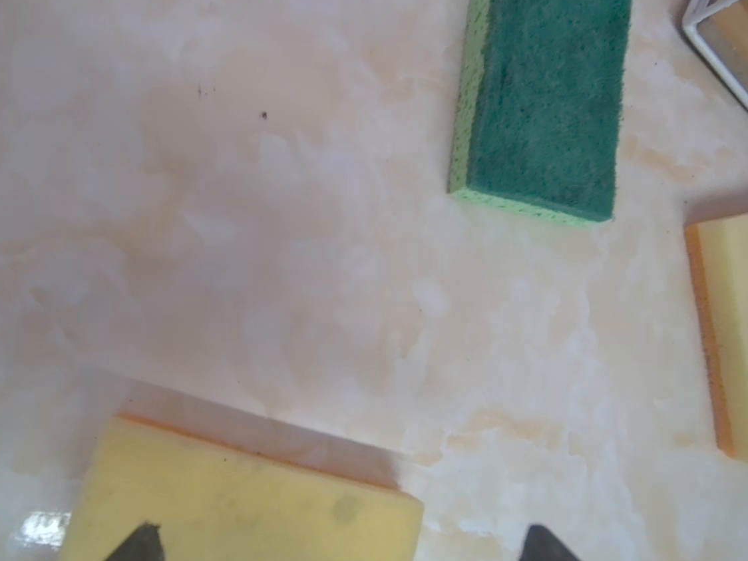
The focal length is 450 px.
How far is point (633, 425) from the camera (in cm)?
22.0
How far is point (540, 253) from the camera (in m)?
0.21
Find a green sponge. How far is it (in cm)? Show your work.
Pixel: (547, 36)
Edges: (464, 52), (622, 70)
Size in pixels = sqrt((622 - 464)**2 + (70 - 52)**2) = 159 px
Actual size ~ 7.1 cm
Depth = focal length * actual size / size in pixels = 450 * 7.1 / 159 = 20.1 cm
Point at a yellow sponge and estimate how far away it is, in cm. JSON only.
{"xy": [289, 547], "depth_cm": 15.3}
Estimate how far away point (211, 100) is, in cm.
16.9
